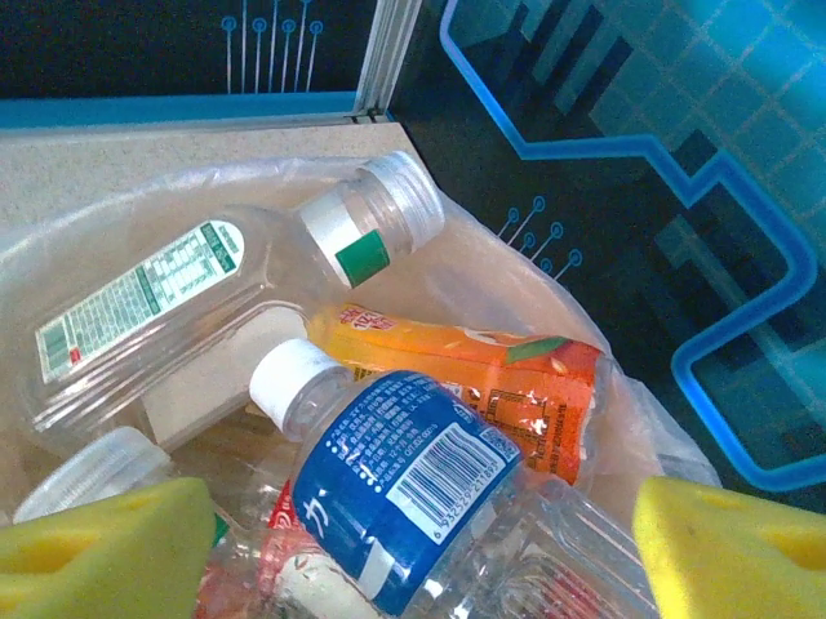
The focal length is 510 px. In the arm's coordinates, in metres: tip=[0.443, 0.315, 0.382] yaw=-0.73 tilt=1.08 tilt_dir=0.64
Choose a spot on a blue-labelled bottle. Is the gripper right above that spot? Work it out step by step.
Blue-labelled bottle: pixel (400, 477)
Spot straight below the gripper: (358, 545)
Offset right in the image ≈ 0.008 m
Offset up in the image ≈ 0.015 m
Image right, in the arm's axes = (cos(yaw), sin(yaw)) = (cos(-0.73), sin(-0.73)) = (0.745, -0.667)
Image up, in the arm's axes = (-sin(yaw), cos(yaw)) = (0.667, 0.745)
Move = offset right · image right + offset up · image up = 0.008 · (0.745, -0.667) + 0.015 · (0.667, 0.745) = (0.016, 0.006) m
New position = tip + move = (0.443, 0.315) + (0.016, 0.006) = (0.459, 0.321) m
Length of the move = √(0.016² + 0.006²) = 0.017 m
Lined up (within 0.02 m)? 0.017 < 0.02, so yes
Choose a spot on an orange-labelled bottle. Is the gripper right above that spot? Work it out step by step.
Orange-labelled bottle: pixel (478, 374)
Spot straight below the gripper: (358, 545)
Offset right in the image ≈ 0.045 m
Offset up in the image ≈ 0.063 m
Image right, in the arm's axes = (cos(yaw), sin(yaw)) = (cos(-0.73), sin(-0.73)) = (0.745, -0.667)
Image up, in the arm's axes = (-sin(yaw), cos(yaw)) = (0.667, 0.745)
Move = offset right · image right + offset up · image up = 0.045 · (0.745, -0.667) + 0.063 · (0.667, 0.745) = (0.076, 0.017) m
New position = tip + move = (0.443, 0.315) + (0.076, 0.017) = (0.519, 0.332) m
Length of the move = √(0.076² + 0.017²) = 0.078 m
Lined up (within 0.02 m)? 0.078 ≥ 0.02, so no
